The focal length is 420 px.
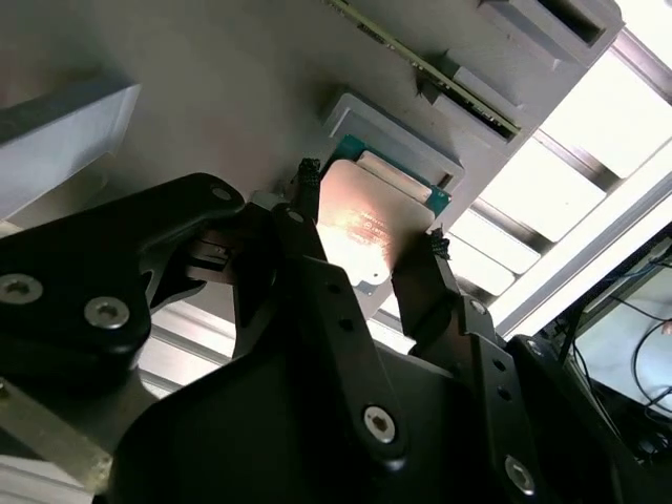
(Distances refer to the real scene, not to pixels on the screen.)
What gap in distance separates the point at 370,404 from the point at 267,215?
0.06 m

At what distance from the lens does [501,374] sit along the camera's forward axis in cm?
8.9

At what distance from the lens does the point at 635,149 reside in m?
0.18

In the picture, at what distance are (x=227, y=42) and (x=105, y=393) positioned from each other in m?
0.13

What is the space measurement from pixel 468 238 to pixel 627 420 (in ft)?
5.69

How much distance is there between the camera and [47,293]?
0.06 metres

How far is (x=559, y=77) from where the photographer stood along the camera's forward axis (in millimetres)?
154

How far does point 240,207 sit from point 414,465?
0.234 feet

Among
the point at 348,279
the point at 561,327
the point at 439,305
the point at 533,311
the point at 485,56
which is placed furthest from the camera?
the point at 561,327

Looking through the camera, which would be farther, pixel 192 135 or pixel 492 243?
pixel 492 243

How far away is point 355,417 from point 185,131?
145 millimetres

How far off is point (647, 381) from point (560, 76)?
1.53m

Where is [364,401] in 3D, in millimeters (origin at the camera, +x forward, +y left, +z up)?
(65, -5, -24)

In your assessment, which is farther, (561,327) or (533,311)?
(561,327)

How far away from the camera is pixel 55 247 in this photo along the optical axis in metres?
0.07

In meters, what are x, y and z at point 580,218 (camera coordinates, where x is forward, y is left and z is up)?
(0.196, -0.116, 0.015)

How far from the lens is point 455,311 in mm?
118

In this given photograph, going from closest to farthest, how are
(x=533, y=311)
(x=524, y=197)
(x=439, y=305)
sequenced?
(x=439, y=305)
(x=524, y=197)
(x=533, y=311)

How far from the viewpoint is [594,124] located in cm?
17.1

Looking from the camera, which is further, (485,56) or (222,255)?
(485,56)

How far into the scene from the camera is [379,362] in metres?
0.07

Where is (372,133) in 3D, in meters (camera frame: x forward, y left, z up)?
(0.156, -0.014, 0.044)

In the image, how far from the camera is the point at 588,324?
3.823 ft
